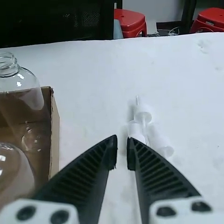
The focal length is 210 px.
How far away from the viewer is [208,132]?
0.906ft

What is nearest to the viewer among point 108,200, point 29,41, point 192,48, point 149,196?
point 149,196

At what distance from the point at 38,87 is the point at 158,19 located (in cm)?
225.7

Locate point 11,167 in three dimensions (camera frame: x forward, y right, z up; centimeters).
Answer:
(14.3, -6.5, -3.6)

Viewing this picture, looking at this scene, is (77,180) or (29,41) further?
(29,41)

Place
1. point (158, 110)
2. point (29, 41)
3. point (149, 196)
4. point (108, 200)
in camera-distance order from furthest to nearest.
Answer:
point (29, 41)
point (158, 110)
point (108, 200)
point (149, 196)

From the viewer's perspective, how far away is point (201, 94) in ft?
1.09

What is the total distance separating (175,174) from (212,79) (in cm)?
31.9

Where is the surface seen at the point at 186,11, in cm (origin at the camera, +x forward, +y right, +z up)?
(208.1, 75.6, 101.1)

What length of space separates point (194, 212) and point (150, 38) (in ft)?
1.52

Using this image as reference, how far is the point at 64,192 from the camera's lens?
0.09 metres

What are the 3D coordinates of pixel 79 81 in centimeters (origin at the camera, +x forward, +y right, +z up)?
(36.1, -5.5, 5.2)

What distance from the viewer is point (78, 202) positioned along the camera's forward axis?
0.284 feet

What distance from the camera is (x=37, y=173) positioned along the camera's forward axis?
239 millimetres

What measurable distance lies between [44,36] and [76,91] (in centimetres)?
36.2

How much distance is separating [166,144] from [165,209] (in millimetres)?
172

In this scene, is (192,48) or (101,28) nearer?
(192,48)

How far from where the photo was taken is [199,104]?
0.32 meters

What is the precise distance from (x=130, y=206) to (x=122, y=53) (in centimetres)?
30.6

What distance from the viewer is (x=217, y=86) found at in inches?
13.81

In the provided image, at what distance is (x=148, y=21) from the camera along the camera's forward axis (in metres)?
2.17

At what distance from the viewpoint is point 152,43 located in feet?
1.52
